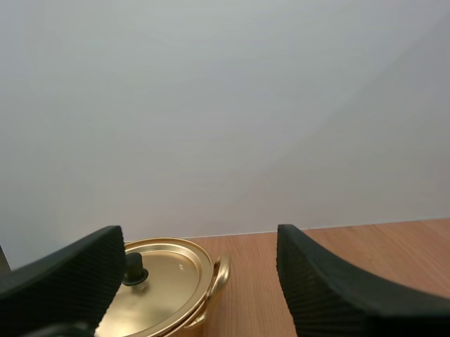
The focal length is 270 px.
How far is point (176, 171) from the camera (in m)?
0.47
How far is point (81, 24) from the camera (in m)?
0.39
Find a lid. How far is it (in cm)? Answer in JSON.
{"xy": [163, 293], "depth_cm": 27.0}
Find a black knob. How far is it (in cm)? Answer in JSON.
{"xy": [136, 274], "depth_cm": 27.9}
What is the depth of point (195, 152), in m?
0.46
